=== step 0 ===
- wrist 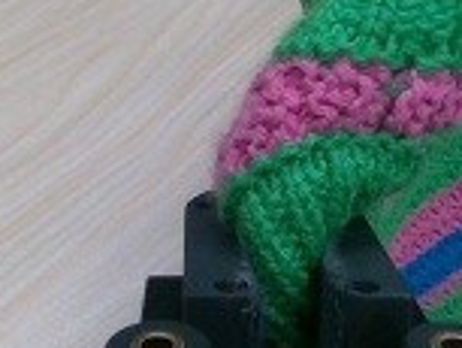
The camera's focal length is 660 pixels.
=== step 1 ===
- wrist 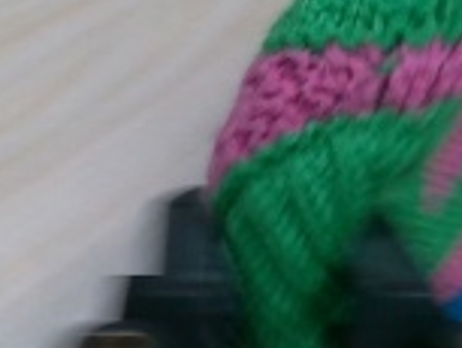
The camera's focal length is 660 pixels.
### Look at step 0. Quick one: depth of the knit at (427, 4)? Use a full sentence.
The knit at (427, 4) lies at roughly 9.2 cm from the camera.

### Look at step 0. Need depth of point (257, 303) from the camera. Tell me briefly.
Looking through the camera, point (257, 303) is about 8.5 cm away.

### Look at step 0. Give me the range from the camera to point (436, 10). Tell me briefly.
The scene depth at point (436, 10) is 9.1 cm.

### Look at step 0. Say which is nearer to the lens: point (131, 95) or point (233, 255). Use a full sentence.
Of the two, point (131, 95) and point (233, 255), the one nearest the camera is point (233, 255).

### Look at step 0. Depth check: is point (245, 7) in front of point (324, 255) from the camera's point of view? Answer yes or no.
No

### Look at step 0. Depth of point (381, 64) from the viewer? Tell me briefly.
The distance from the camera to point (381, 64) is 9.2 cm.

